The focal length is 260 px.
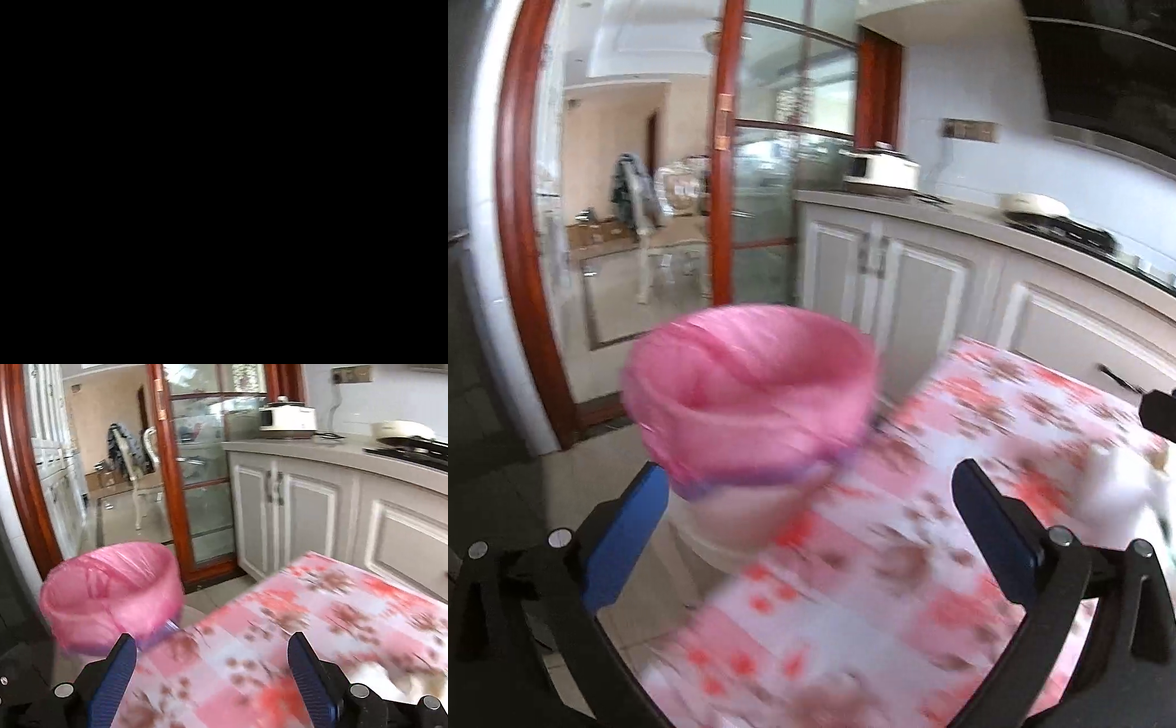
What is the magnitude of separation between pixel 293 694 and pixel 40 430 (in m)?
1.98

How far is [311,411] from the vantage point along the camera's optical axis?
1.13 metres

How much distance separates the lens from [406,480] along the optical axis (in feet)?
1.53

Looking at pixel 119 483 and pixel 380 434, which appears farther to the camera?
pixel 119 483

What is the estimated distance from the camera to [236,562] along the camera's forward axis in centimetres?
162.8

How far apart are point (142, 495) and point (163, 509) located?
660 mm

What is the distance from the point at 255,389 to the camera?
1374 mm

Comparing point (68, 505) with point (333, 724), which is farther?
point (68, 505)

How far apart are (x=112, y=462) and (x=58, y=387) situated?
4.383 ft

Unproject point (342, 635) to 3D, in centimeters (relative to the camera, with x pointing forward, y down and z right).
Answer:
(32.4, 11.9, 16.6)

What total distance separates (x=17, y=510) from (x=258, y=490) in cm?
108.0

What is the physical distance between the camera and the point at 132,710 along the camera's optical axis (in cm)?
24.7

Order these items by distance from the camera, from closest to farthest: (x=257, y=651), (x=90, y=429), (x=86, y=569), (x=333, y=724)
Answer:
(x=333, y=724), (x=257, y=651), (x=86, y=569), (x=90, y=429)

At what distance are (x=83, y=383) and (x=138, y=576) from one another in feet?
18.26

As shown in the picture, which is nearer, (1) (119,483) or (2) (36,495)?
(2) (36,495)

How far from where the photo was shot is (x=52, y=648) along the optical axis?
109.9 cm

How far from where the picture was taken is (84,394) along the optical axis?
164.26 inches

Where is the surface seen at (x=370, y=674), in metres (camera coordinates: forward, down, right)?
(0.190, 0.110, 0.133)

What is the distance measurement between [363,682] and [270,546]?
0.97m

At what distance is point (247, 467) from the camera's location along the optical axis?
3.739ft

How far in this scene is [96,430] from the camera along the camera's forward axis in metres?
4.63

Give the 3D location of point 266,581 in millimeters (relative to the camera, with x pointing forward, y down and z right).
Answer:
(465, 62, 76)

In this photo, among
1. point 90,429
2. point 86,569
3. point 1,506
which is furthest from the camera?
point 90,429
